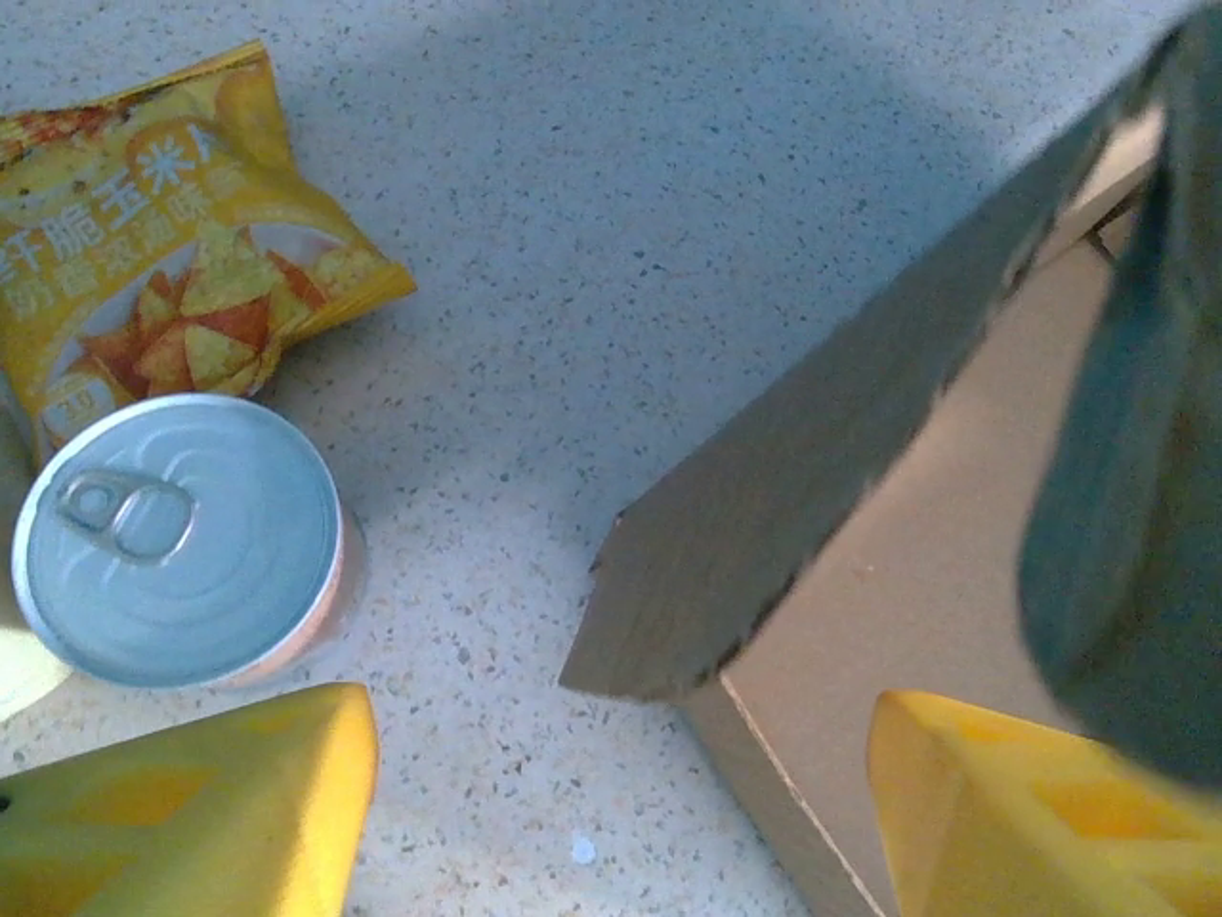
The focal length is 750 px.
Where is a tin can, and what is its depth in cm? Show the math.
Position in the image: (182, 539)
Edge pixels: (12, 541), (342, 541)
Size in pixels = 342 - 12 = 330 px
Real size ≈ 7.6 cm
Distance from the camera = focal length × real size / size in pixels = 750 × 7.6 / 330 = 17.3 cm
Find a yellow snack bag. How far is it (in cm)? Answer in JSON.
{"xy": [174, 249], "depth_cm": 23.7}
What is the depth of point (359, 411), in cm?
26.4
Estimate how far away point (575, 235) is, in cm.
30.2
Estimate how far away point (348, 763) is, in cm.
8.7
